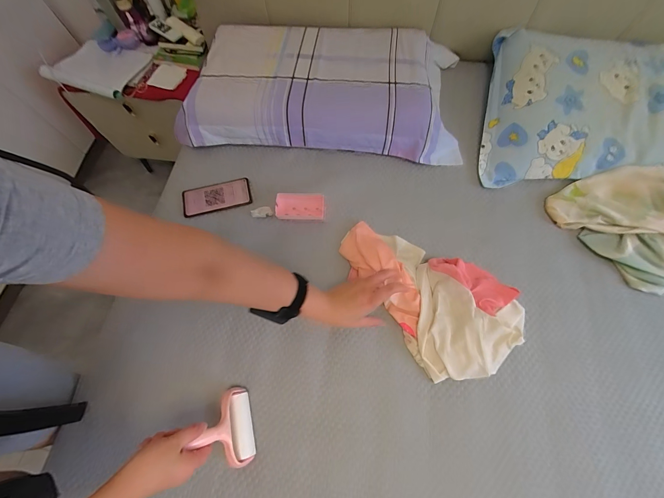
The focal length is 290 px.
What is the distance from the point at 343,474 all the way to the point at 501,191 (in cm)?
67.5

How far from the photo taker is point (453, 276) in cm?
57.0

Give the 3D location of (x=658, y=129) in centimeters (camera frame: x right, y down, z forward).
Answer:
(71.3, -26.1, 63.5)

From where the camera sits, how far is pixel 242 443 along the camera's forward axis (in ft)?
1.611

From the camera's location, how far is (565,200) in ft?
2.142

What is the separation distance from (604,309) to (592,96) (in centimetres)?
47.9

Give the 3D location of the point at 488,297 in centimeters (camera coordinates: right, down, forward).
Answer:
(30.3, 9.3, 56.2)

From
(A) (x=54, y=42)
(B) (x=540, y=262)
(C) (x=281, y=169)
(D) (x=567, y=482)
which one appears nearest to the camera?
(D) (x=567, y=482)

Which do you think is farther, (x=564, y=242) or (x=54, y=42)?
(x=54, y=42)

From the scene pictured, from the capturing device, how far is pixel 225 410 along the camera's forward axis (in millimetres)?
483

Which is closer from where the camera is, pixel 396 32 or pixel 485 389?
pixel 485 389

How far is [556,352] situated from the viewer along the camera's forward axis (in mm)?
554

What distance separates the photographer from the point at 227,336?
581 mm

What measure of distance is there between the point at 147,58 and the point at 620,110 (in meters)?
1.283

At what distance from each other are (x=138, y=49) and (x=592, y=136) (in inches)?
50.59

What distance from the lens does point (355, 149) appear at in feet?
2.342

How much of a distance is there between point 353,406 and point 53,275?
480mm

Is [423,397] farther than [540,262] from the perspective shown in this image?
No

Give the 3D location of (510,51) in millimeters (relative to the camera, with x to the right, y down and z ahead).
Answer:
(470, -521, 766)

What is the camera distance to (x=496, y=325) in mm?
541

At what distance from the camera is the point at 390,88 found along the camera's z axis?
68.4 cm

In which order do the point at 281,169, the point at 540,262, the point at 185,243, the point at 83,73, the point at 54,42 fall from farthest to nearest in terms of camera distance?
the point at 54,42, the point at 83,73, the point at 281,169, the point at 540,262, the point at 185,243

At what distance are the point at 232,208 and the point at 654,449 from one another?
35.85 inches
